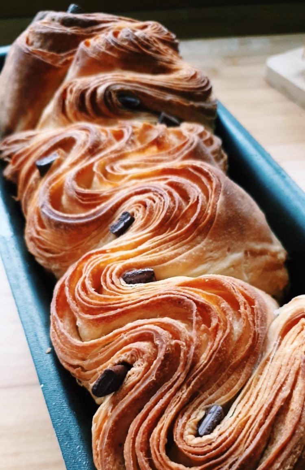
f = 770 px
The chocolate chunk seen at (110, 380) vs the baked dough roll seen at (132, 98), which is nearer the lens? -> The chocolate chunk
